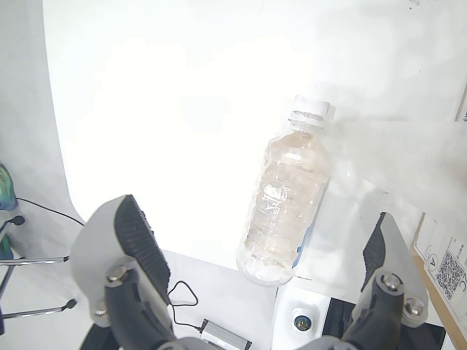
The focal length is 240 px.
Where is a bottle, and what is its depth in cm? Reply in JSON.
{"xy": [296, 165], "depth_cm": 19.6}
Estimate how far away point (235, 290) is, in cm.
117.7
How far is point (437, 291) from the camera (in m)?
0.180
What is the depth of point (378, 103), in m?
0.209
